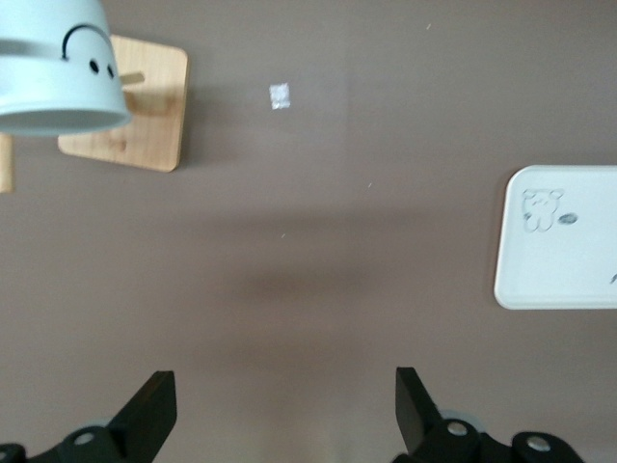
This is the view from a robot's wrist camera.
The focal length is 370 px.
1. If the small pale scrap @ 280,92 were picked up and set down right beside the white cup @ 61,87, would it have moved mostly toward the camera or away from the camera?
Toward the camera
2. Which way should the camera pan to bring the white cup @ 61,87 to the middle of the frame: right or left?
Left
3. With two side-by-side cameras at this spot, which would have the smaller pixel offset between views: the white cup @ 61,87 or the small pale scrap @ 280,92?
The small pale scrap
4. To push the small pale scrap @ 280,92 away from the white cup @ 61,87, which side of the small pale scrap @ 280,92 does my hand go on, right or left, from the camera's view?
Left
